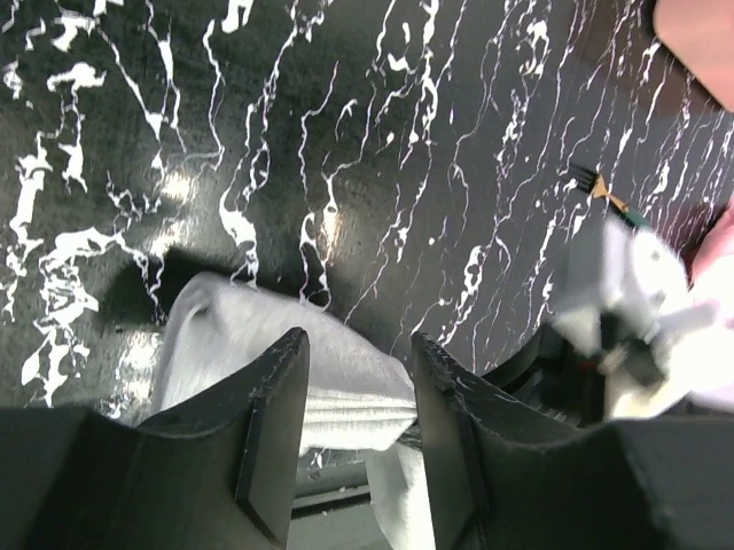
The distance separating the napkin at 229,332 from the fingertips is 10.4cm.
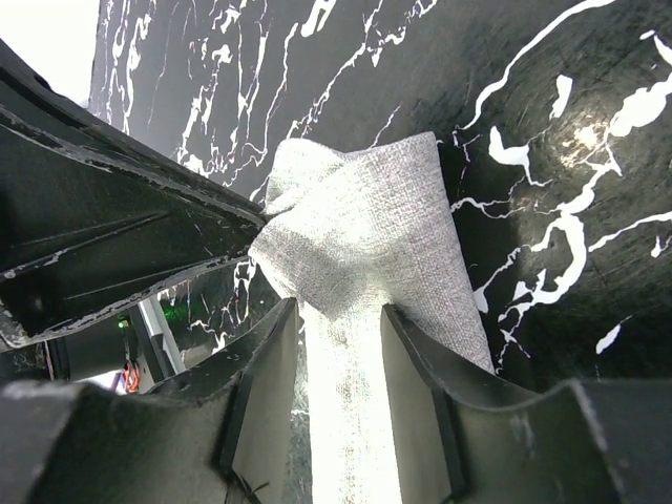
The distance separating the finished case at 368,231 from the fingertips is 3.5cm.
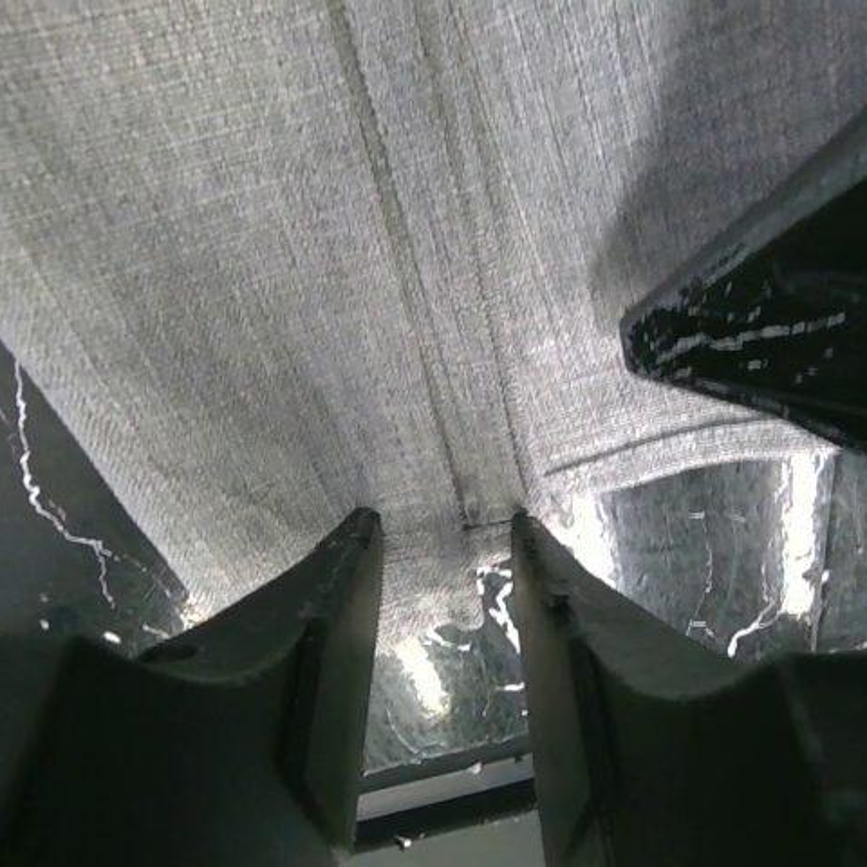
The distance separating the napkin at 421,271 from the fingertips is 5.6cm.
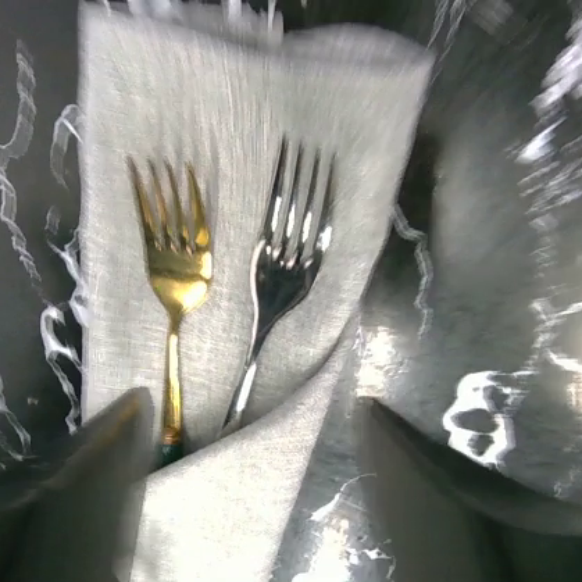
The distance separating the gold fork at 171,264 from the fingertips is 6.4cm.
